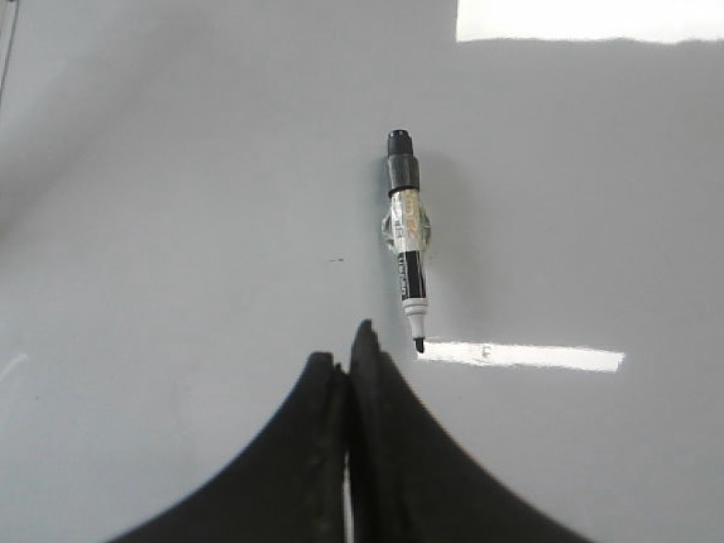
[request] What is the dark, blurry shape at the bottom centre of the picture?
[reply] It looks like the fingers of your gripper.
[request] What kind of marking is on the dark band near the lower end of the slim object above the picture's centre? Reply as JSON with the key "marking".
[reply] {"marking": "light-coloured lettering"}
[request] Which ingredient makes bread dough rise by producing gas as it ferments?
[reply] Yeast
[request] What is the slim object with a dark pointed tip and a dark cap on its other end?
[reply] It is a marker pen with its tip exposed.
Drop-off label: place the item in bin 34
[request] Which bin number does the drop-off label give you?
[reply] Bin 34
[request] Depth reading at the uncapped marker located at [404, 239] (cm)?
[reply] About 36.3 centimetres.
